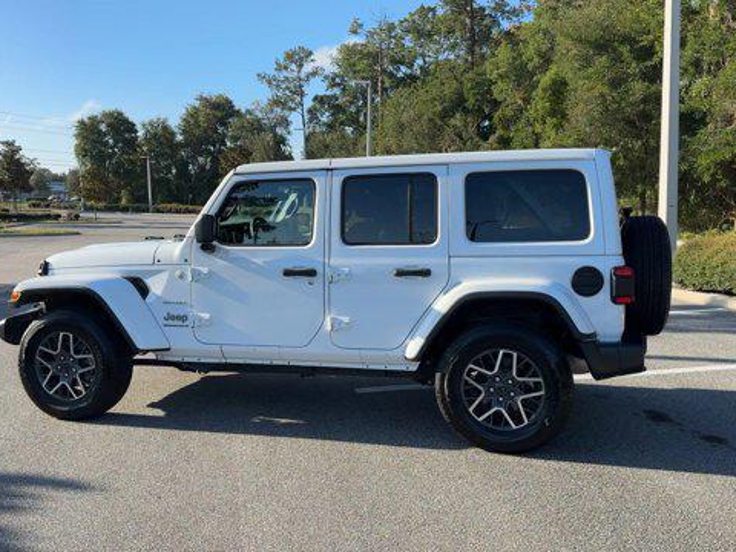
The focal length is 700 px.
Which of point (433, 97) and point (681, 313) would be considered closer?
point (681, 313)

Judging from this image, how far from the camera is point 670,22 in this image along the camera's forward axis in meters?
12.5

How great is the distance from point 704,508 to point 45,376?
15.0 ft

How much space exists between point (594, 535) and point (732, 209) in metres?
18.5

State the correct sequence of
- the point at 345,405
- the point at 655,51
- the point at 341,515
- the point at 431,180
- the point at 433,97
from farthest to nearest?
the point at 433,97, the point at 655,51, the point at 345,405, the point at 431,180, the point at 341,515

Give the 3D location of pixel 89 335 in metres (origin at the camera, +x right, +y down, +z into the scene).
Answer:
(-2.04, 0.43, 5.18)

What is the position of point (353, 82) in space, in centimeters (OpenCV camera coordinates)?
(-150, -2006, 7276)

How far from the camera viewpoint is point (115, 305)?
5.11m

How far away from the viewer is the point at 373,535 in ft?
11.6

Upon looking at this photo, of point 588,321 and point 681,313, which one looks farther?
point 681,313

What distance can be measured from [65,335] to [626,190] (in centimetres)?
1732

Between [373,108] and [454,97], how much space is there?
25204mm

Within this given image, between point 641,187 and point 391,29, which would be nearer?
point 641,187

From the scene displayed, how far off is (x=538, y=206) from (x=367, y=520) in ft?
7.33

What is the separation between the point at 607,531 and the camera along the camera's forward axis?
3534 mm

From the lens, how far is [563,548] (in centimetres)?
338

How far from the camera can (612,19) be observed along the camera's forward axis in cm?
1916

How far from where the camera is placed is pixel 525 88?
32.9m

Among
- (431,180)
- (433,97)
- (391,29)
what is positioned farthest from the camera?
(391,29)

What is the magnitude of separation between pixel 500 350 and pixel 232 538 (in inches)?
79.5

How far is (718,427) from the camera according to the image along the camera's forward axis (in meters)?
5.09

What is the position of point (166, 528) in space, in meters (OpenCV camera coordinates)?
(-1.04, 1.30, 3.62)

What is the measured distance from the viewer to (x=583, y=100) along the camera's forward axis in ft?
61.3
